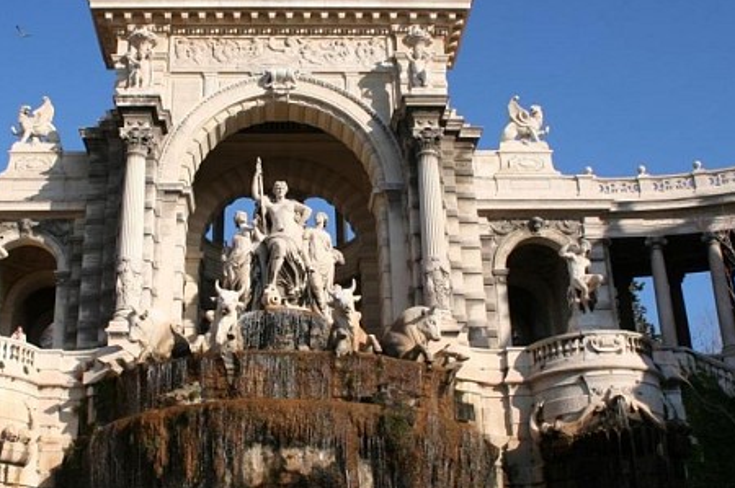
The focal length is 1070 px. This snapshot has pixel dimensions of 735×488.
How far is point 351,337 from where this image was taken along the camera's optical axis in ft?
81.8

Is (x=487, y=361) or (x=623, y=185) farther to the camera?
(x=623, y=185)

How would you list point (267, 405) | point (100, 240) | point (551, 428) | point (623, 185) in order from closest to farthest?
point (267, 405)
point (551, 428)
point (100, 240)
point (623, 185)

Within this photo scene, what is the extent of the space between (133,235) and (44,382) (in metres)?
5.74

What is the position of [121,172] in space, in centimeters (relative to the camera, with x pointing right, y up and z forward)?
(-764, 224, 3278)

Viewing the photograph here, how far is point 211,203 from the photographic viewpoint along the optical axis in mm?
37153

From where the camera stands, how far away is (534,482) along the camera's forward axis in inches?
1006

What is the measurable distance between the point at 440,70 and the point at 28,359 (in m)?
16.2

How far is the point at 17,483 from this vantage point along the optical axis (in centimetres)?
2305

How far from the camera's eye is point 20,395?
81.7ft

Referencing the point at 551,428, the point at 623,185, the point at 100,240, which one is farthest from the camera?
the point at 623,185

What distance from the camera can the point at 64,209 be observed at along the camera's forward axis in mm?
35292

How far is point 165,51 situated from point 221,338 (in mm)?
12736

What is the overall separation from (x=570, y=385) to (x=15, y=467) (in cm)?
1303

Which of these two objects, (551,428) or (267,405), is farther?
(551,428)

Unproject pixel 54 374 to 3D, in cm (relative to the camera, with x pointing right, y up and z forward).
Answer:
(-774, -324, 2601)

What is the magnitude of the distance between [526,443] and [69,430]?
1115 cm

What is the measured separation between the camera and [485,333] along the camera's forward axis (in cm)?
3209

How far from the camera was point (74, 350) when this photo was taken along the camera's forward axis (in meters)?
30.1

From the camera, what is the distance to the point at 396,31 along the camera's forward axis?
34.8 m

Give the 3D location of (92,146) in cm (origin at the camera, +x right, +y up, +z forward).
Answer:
(-905, 323, 3458)

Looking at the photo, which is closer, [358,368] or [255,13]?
[358,368]

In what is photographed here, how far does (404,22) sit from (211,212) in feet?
30.6
